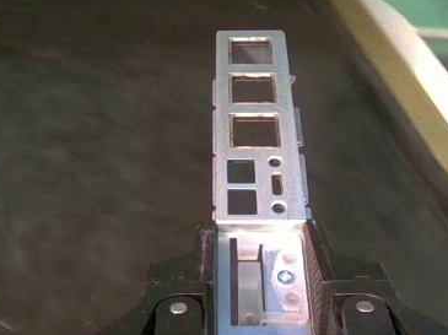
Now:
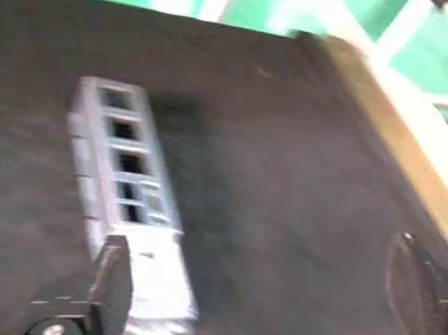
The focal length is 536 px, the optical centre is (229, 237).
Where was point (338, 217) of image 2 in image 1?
[337, 140]
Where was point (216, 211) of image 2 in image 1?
hidden
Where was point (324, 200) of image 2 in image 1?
[323, 124]
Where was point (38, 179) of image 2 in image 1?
[60, 109]
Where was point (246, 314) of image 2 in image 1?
hidden
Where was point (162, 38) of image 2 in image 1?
out of view
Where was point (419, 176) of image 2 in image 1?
[410, 100]
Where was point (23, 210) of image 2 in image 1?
[51, 137]
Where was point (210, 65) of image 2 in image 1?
out of view
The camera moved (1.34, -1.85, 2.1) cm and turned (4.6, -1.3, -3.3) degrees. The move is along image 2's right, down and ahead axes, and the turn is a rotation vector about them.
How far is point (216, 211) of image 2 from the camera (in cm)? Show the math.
Match in image 1: hidden, so can't triangulate
Depth by eye: about 27.5 cm
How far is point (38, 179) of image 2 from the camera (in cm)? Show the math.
Match in image 1: (60, 109)
Lens distortion: small
Without the rotation = (60, 109) rotated by (-4.6, 1.3, 3.3) degrees = (82, 146)
Disparity in x = 82 - 38 = 44 px
Pixels from centre = 82 - 229 = -147 px
Depth = (focal length * move right - pixels from centre * move ahead) / disparity = (536 * 1.34 - (-147) * 2.1) / 44 = (718.24 - (-308.7)) / 44 = 1026.94 / 44 = 23.3 cm
